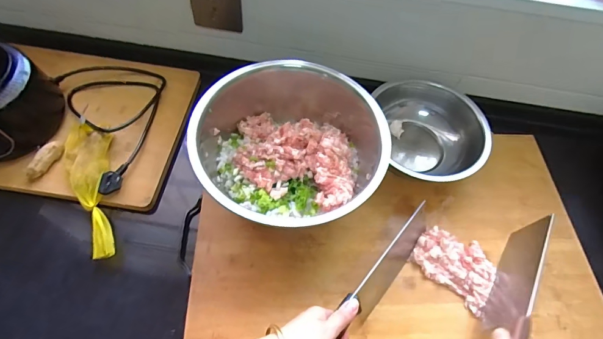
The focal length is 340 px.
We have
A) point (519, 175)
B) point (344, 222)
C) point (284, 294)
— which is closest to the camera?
point (284, 294)

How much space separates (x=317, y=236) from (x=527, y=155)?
0.412m

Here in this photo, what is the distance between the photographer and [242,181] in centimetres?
52.3

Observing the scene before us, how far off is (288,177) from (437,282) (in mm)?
265

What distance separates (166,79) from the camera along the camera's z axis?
654 millimetres

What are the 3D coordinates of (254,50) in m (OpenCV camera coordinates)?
(-0.115, -0.292, 0.841)

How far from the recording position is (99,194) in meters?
0.522

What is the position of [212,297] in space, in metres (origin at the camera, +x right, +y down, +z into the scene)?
(-0.121, 0.175, 0.465)

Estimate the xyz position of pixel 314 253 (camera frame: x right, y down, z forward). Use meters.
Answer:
(0.019, 0.125, 0.506)

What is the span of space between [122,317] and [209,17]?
19.43 inches

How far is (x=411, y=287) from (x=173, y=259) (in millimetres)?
350

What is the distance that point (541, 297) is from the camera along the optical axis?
49.9 cm

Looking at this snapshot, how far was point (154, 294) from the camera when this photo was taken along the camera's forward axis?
0.486 m

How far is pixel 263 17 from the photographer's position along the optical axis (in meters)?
0.806

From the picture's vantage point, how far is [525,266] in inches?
19.63

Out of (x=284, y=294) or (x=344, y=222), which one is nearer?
(x=284, y=294)

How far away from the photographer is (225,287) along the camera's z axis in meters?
0.474

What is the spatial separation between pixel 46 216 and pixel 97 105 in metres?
0.212

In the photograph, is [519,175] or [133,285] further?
[519,175]

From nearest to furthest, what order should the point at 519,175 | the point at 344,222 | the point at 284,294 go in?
the point at 284,294, the point at 344,222, the point at 519,175

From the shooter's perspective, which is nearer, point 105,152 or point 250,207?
point 250,207

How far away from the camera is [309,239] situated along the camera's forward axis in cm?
51.6

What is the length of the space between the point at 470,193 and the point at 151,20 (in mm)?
836
